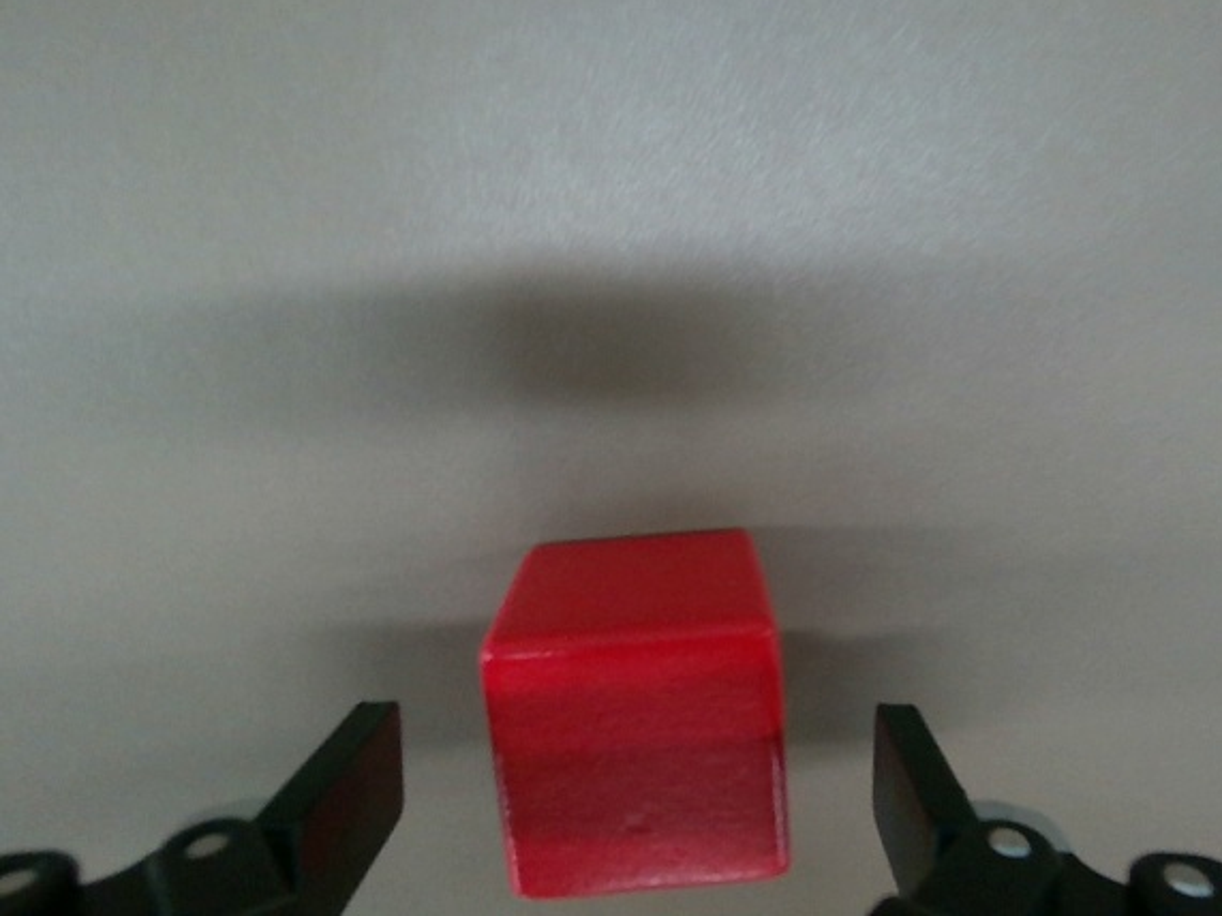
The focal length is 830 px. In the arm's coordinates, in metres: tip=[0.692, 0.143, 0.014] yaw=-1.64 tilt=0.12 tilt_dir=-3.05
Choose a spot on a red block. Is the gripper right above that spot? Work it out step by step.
Red block: pixel (636, 715)
Spot straight below the gripper: (639, 725)
Error right in the picture ≈ 0.001 m
Error up in the picture ≈ 0.015 m
Picture right, in the arm's axes = (cos(yaw), sin(yaw)) = (cos(-1.64), sin(-1.64)) = (-0.069, -0.998)
Picture up, in the arm's axes = (-sin(yaw), cos(yaw)) = (0.998, -0.069)
Move = error right * picture right + error up * picture up = 0.001 * (-0.069, -0.998) + 0.015 * (0.998, -0.069) = (0.015, -0.002) m
New position = tip + move = (0.692, 0.143) + (0.015, -0.002) = (0.707, 0.141) m
Distance to move = sqrt(0.015^2 + (-0.002)^2) = 0.015 m
Lined up (within 0.02 m)? 0.015 < 0.02, so yes
